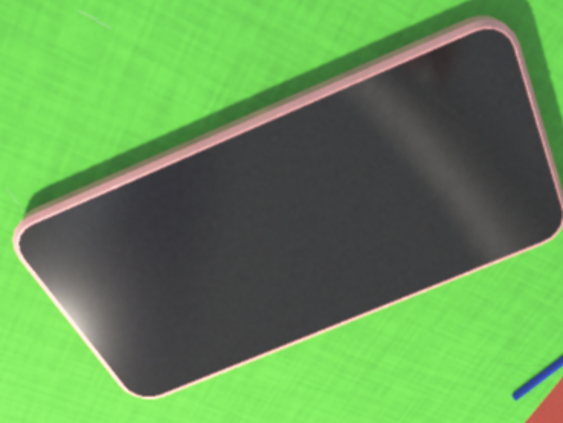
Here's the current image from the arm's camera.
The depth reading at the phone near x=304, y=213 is twenty-one centimetres.
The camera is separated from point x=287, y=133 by twenty centimetres.
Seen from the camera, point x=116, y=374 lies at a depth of twenty-four centimetres.
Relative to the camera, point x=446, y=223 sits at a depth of twenty-one centimetres.
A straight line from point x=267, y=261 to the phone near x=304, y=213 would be two centimetres long.
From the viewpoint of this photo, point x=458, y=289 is twenty-three centimetres away.
